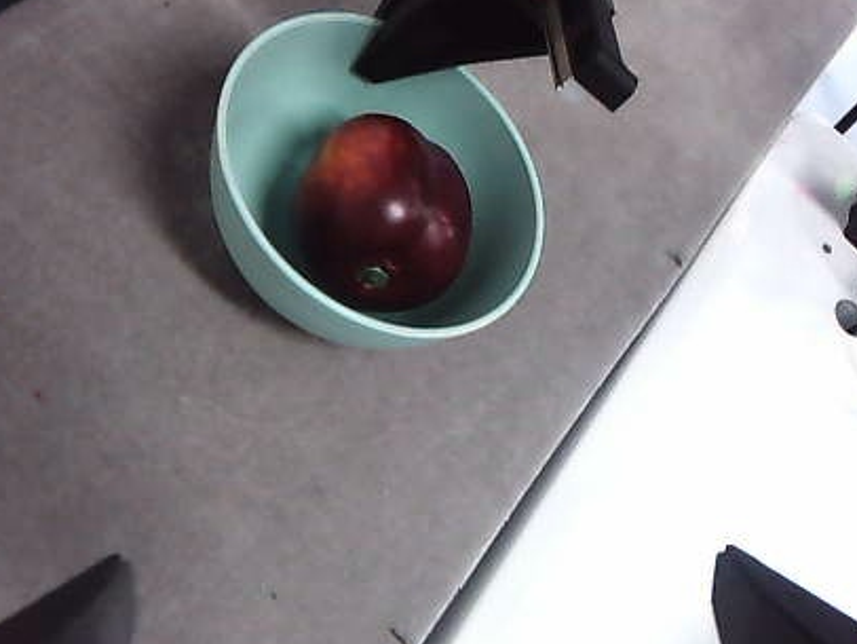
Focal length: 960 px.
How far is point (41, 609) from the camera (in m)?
0.104
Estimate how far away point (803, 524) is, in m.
0.419
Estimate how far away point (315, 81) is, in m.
0.344
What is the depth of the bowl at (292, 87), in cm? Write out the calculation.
True size ≈ 11.3 cm
Opposite edges: (212, 180), (537, 180)
Apparent size = 537 − 212 = 325 px
Distance = focal length × true size / apparent size = 960 × 11.3 / 325 = 33.4 cm
